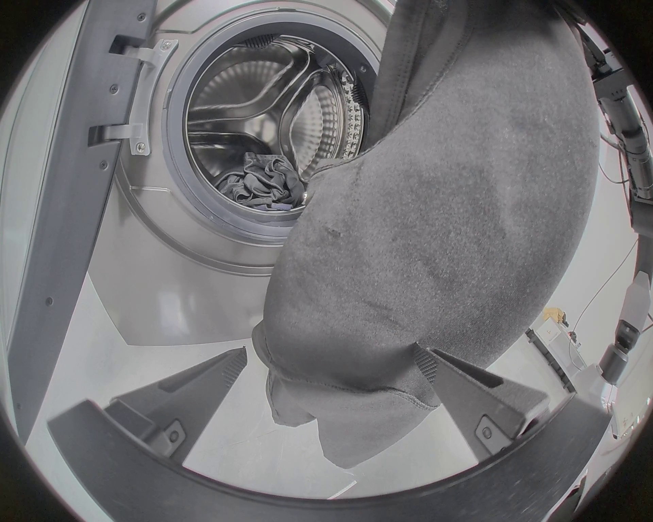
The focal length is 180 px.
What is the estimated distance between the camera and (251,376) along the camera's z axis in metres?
0.346

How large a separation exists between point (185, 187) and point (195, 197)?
0.018 m

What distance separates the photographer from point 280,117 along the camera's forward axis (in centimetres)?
37.4

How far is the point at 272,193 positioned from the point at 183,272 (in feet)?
0.684

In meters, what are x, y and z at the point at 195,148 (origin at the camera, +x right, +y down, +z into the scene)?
(-0.335, -0.286, 0.336)

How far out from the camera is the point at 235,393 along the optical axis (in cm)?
29.9

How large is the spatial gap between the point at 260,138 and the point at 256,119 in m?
0.051

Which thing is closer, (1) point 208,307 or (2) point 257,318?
(1) point 208,307

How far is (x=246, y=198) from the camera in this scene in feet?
1.004

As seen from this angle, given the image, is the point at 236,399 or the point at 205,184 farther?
the point at 236,399

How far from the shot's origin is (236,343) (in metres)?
0.388

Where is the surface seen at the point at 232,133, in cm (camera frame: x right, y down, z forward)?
(-23.7, -31.8, 35.0)

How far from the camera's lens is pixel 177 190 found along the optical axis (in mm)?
164

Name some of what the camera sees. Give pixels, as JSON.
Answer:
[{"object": "garment", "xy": [436, 223]}]

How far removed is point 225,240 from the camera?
0.767 ft

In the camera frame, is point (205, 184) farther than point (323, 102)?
No

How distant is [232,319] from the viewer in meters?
0.334

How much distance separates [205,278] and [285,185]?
235 millimetres
